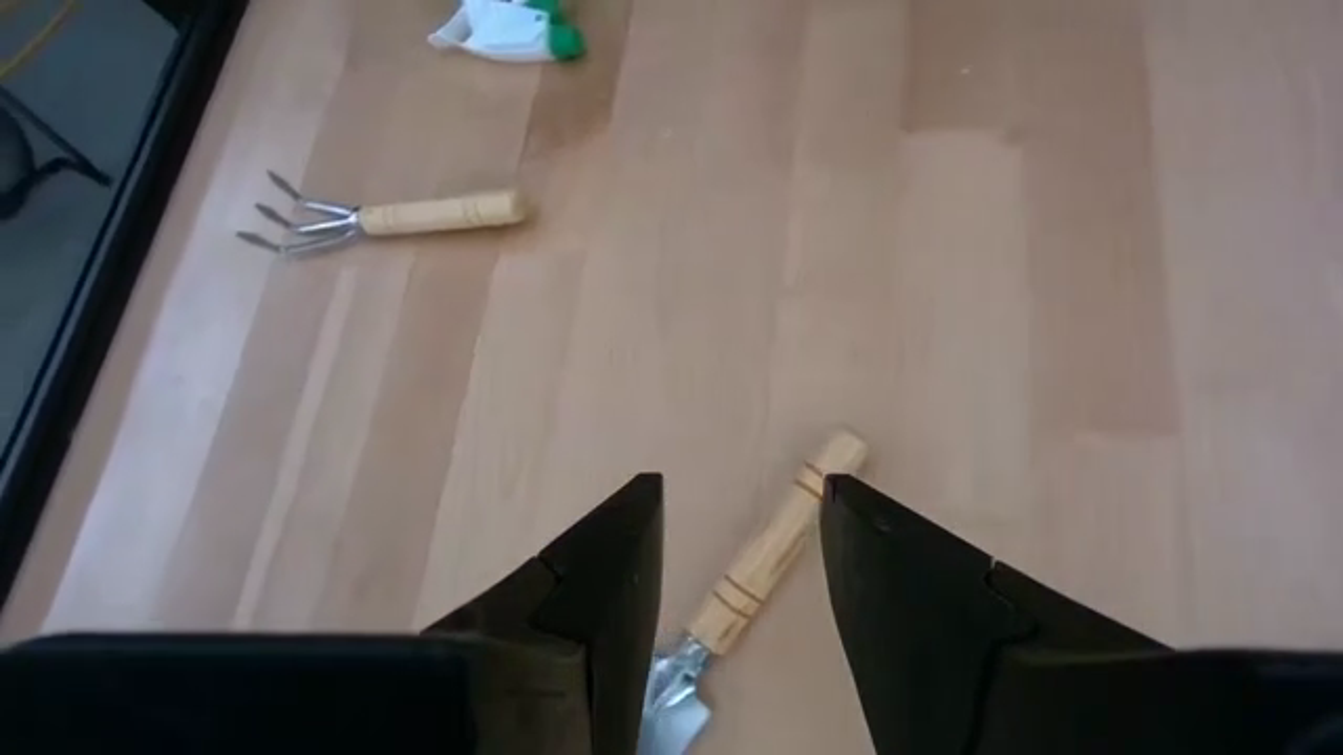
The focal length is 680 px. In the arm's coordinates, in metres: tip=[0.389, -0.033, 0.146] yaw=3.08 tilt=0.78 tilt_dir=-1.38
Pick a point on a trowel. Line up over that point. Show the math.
Trowel: pixel (758, 588)
Going straight down, the gripper lands at: (810, 595)
Gap right in the image ≈ -0.018 m
Gap up in the image ≈ 0.003 m
Image right, in the arm's axes = (cos(yaw), sin(yaw)) = (cos(3.08), sin(3.08)) = (-0.998, 0.062)
Image up, in the arm's axes = (-sin(yaw), cos(yaw)) = (-0.062, -0.998)
Move = gap right × image right + gap up × image up = -0.018 × (-0.998, 0.062) + 0.003 × (-0.062, -0.998) = (0.018, -0.004) m
Target = tip + move = (0.389, -0.033) + (0.018, -0.004) = (0.407, -0.037) m
Length of the move = √(0.018² + (-0.004)²) = 0.018 m
Lined up already (within 0.02 m)? 0.018 < 0.02, so yes
